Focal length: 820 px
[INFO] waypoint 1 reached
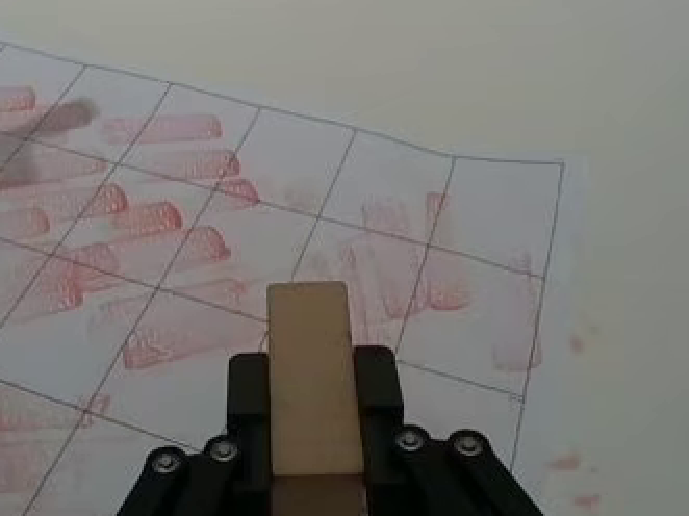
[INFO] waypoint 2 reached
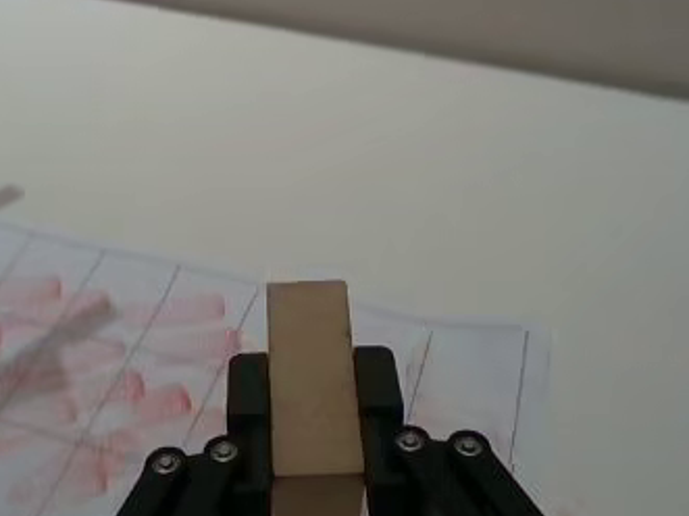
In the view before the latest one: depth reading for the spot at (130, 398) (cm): 19.9
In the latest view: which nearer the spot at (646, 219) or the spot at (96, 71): spot at (646, 219)
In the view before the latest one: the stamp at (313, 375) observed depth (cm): 16.2
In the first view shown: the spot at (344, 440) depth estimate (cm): 15.6
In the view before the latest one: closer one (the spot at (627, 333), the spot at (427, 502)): spot at (427, 502)
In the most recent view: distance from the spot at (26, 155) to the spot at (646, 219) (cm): 25.0
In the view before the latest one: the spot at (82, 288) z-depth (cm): 21.6
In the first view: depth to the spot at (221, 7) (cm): 28.7
